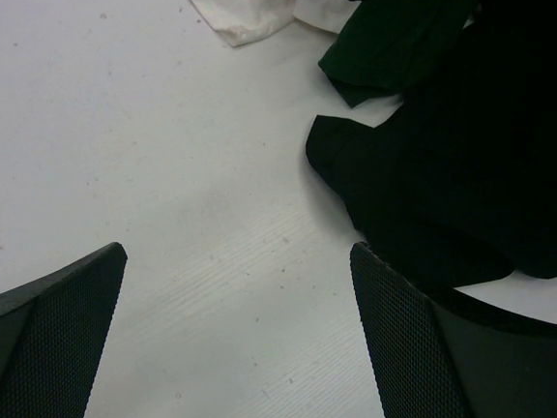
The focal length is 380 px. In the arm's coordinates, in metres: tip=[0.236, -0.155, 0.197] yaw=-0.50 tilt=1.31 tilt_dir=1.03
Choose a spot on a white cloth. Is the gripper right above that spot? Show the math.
White cloth: at (246, 6)
Spot straight below the gripper: (206, 336)
Error right in the picture ≈ 0.025 m
Error up in the picture ≈ 0.380 m
Picture right, in the arm's axes = (cos(yaw), sin(yaw)) = (cos(-0.50), sin(-0.50)) = (0.878, -0.479)
Picture up, in the arm's axes = (-sin(yaw), cos(yaw)) = (0.479, 0.878)
Move = error right · picture right + error up · picture up = 0.025 · (0.878, -0.479) + 0.380 · (0.479, 0.878) = (0.204, 0.322) m
Target = tip + move = (0.236, -0.155) + (0.204, 0.322) = (0.440, 0.167) m
Distance to move = √(0.204² + 0.322²) = 0.381 m
Lined up (within 0.02 m)? 0.381 ≥ 0.02, so no
